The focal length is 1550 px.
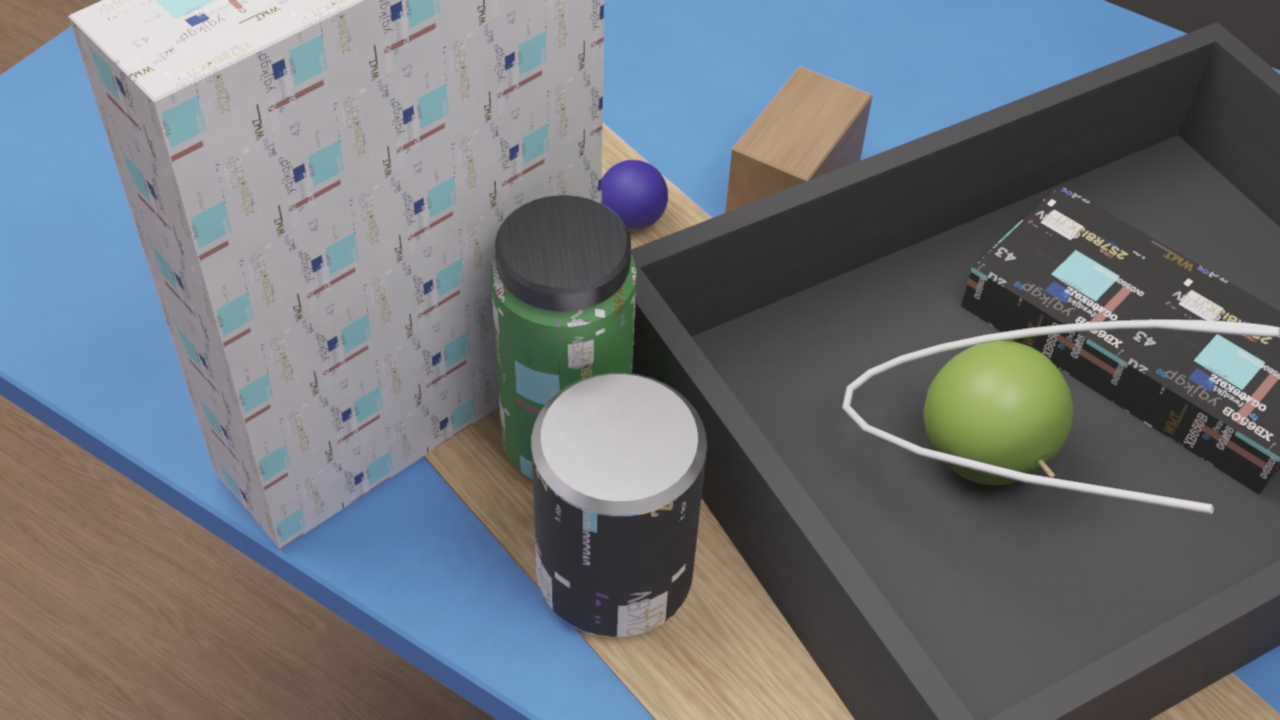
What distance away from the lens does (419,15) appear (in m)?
0.582

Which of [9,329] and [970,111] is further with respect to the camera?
[970,111]

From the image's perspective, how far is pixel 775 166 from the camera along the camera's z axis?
32.62 inches

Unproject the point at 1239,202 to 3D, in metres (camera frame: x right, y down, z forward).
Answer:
(0.349, -0.092, 0.903)

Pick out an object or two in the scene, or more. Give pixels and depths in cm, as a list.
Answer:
- ball [635,193]: 84.9 cm
- jar [558,307]: 66.0 cm

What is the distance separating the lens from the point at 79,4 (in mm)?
1987

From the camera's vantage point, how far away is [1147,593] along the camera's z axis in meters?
0.736

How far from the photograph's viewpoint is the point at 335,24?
1.824 feet

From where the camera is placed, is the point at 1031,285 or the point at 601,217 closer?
the point at 601,217

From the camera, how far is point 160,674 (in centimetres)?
140.0

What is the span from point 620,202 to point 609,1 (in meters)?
0.218

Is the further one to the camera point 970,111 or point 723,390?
point 970,111

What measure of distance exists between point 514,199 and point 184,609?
0.886 metres

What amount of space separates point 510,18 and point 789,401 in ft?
0.898

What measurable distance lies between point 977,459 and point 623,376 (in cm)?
18.1

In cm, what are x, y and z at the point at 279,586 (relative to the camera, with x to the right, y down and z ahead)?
(-33.9, 21.3, 146.0)

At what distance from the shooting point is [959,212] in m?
0.875

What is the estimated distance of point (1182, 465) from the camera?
30.84 inches
